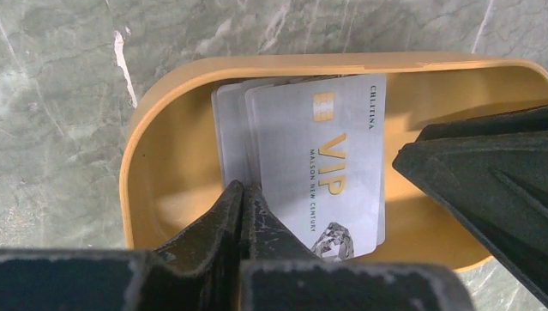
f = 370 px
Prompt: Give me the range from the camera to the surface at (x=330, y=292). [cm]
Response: 3.3 cm.

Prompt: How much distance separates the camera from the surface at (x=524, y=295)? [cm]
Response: 29.6 cm.

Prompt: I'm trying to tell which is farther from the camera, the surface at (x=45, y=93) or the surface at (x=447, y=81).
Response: The surface at (x=447, y=81).

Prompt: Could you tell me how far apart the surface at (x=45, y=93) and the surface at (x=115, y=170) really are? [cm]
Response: 4.0 cm.

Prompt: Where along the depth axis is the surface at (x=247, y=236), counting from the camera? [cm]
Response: 8.9 cm.

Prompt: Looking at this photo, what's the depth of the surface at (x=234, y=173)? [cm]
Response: 14.7 cm.

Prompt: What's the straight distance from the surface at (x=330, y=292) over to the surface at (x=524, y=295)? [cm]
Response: 33.9 cm.

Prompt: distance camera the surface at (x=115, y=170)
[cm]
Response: 15.3 cm.

